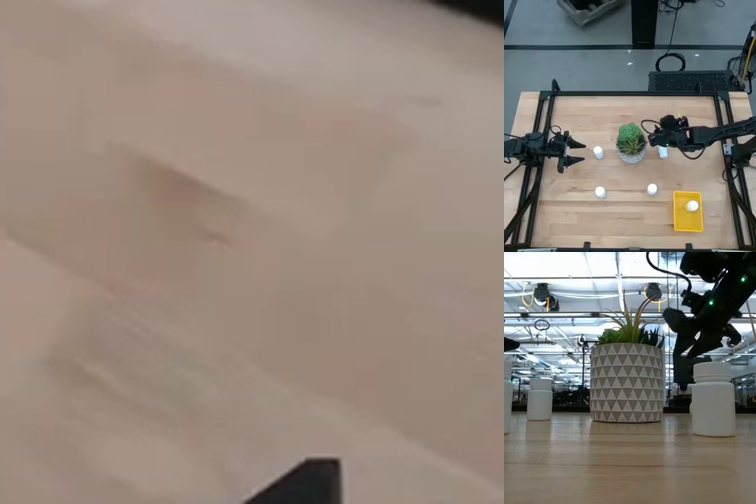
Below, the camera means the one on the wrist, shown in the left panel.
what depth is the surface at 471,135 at Maybe 32.8 centimetres.
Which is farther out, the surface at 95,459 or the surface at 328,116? The surface at 328,116 is more distant.
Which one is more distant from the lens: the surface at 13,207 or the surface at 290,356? The surface at 13,207 is further away.
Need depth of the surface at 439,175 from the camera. Somewhere near 31.9 centimetres.
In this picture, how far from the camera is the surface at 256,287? 29.8 centimetres, roughly.
